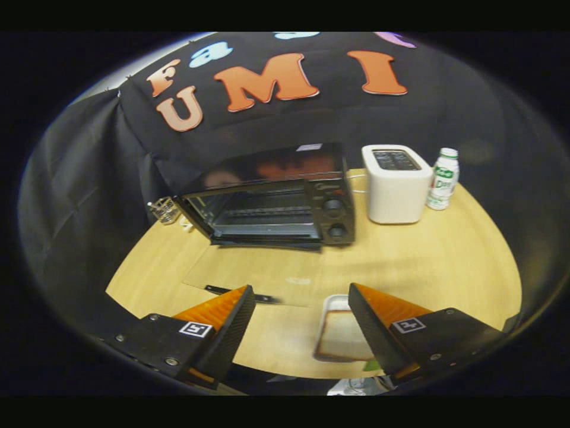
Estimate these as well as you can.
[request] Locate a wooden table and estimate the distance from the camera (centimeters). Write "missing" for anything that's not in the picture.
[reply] (436, 256), 28.5 cm
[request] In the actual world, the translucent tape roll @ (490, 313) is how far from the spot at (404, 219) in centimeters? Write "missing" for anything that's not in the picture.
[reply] missing
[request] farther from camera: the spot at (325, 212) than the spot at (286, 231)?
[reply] No
